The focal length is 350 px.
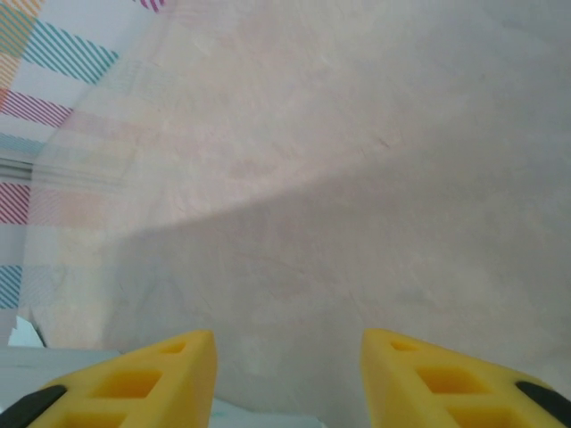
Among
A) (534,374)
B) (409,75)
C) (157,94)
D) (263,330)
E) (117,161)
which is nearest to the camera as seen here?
(534,374)

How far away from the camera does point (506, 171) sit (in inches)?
4.34

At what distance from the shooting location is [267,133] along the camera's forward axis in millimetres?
195

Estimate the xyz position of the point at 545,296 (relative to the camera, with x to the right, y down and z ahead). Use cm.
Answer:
(7.6, 2.3, 10.0)

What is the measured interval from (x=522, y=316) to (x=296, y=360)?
0.315ft

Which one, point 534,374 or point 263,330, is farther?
point 263,330

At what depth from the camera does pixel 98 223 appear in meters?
0.384

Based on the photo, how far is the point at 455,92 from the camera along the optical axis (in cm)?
12.4

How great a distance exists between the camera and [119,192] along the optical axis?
1.144 ft

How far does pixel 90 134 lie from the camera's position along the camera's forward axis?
441 millimetres

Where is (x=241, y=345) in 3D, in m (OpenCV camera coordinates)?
(-0.022, 0.072, 0.192)

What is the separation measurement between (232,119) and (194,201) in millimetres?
62

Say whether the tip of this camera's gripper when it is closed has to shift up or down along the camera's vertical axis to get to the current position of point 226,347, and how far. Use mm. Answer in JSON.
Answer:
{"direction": "down", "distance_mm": 41}

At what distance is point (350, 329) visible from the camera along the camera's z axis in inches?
5.69

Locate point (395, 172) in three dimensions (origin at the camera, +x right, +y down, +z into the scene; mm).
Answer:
(45, -17, 138)

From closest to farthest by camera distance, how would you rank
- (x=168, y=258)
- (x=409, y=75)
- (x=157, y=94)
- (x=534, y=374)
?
(x=534, y=374), (x=409, y=75), (x=168, y=258), (x=157, y=94)

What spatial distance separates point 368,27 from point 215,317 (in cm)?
17.5

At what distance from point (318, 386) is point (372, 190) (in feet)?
0.290

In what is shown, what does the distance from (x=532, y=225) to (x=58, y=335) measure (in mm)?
526

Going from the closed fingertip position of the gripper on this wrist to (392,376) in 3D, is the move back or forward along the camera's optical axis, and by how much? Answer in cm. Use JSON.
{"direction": "back", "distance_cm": 2.6}

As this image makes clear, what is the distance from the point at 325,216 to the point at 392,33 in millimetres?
82

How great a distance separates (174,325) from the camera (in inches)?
9.65

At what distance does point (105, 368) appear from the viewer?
0.228ft

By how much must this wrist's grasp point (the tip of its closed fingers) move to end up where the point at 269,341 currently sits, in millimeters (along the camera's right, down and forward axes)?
(-7, 29, 84)

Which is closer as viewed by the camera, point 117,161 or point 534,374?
point 534,374

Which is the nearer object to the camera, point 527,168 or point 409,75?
point 527,168

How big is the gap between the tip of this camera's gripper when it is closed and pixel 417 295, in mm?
59
